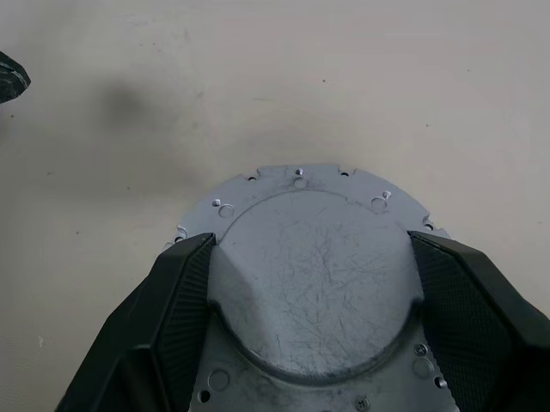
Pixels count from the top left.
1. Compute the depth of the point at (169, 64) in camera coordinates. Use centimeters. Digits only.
20.1
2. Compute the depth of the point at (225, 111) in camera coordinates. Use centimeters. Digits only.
18.1
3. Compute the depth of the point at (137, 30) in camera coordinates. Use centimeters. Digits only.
21.8
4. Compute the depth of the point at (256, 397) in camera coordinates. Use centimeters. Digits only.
7.5
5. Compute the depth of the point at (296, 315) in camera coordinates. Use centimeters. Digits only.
8.4
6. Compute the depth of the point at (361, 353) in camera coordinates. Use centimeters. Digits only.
7.9
